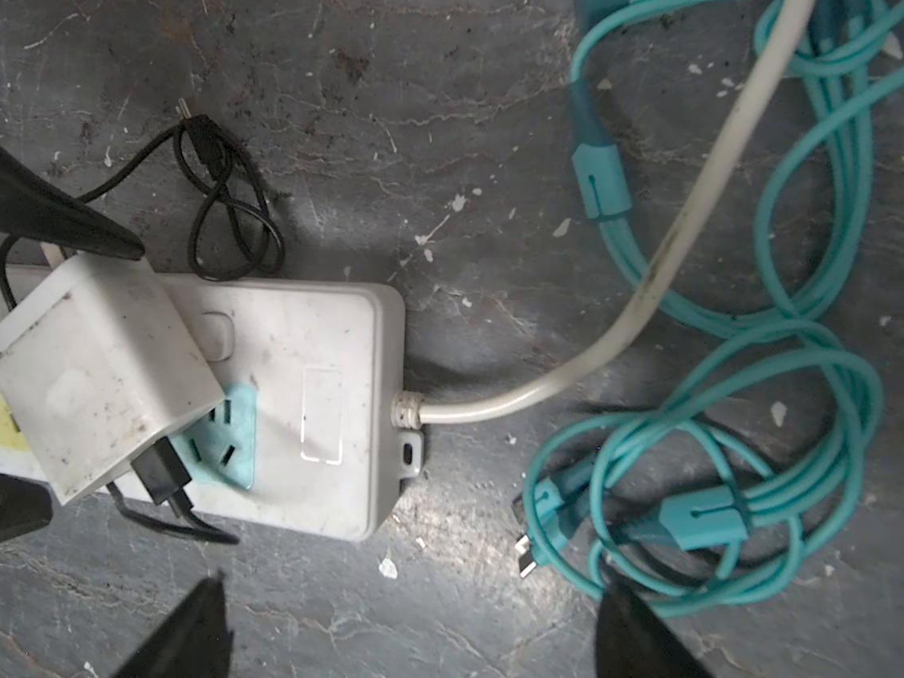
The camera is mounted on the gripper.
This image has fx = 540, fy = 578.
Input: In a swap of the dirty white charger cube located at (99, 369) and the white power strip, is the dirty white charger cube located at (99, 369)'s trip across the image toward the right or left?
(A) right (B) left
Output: A
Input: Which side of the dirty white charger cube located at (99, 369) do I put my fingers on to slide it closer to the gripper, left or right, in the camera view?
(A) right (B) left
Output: B
